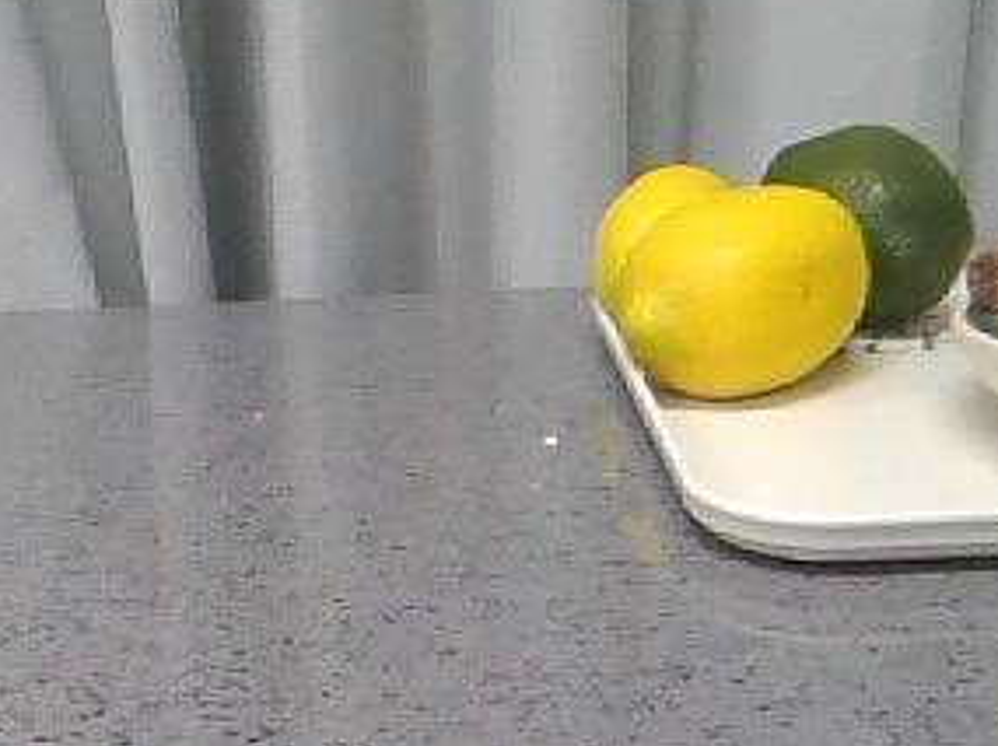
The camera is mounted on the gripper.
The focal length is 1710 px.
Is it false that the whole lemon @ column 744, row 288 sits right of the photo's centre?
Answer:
No
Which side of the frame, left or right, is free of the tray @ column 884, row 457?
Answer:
Left
